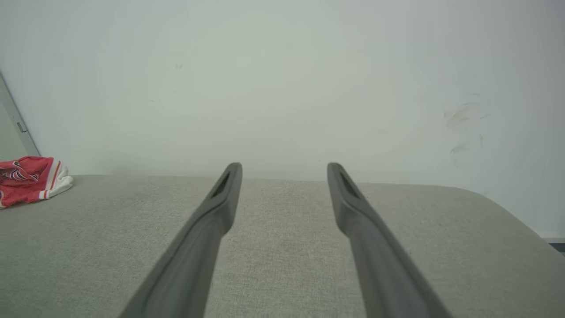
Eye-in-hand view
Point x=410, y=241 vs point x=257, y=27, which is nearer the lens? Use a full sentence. From the camera's viewpoint, the closer of point x=410, y=241 and point x=257, y=27 is point x=410, y=241.
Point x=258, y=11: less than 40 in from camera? Yes.
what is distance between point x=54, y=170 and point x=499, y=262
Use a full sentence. Point x=54, y=170 and point x=499, y=262 are 33.4 in apart.
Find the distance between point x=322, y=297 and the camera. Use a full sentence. Relative to the camera, point x=322, y=297 sits at a depth of 9.0 in.
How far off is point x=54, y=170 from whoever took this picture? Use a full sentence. The camera sees point x=54, y=170 at a depth of 19.0 in.
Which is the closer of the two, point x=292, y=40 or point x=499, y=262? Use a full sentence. Between point x=292, y=40 and point x=499, y=262, the one closer to the camera is point x=499, y=262.
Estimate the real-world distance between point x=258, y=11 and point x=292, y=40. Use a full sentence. The distance from point x=258, y=11 to point x=292, y=40 is 4.2 in.
